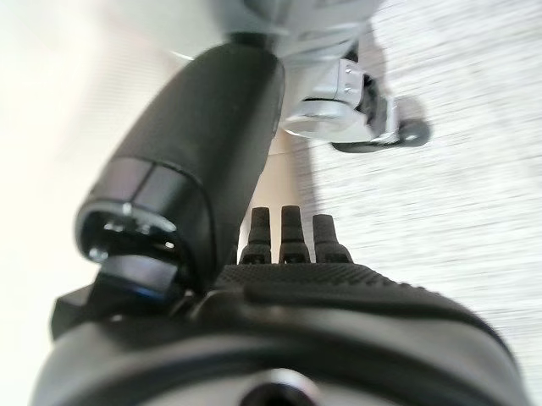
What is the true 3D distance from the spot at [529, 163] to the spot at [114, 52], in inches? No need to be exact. 30 in
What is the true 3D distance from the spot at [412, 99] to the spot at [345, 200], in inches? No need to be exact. 10 in
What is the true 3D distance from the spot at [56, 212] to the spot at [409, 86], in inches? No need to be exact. 27 in
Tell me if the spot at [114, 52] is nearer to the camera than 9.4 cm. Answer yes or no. No
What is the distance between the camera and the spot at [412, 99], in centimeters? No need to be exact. 56 cm
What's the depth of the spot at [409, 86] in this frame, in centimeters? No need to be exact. 56 cm
